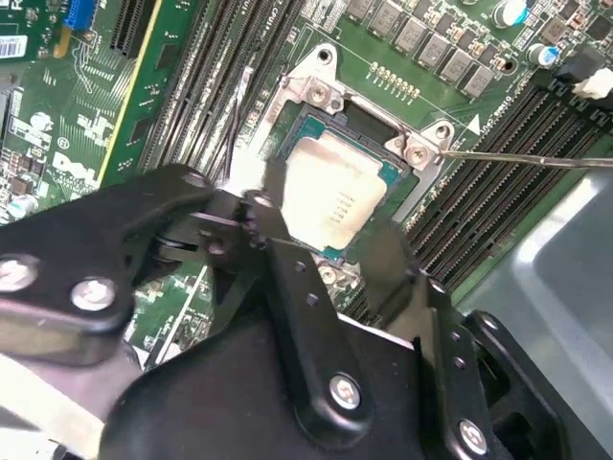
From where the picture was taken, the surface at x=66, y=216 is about seven centimetres away.
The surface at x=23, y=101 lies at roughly sixteen centimetres from the camera.
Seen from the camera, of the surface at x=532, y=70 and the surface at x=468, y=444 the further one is the surface at x=532, y=70.
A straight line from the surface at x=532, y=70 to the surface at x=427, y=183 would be six centimetres long.
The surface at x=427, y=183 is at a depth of seventeen centimetres.
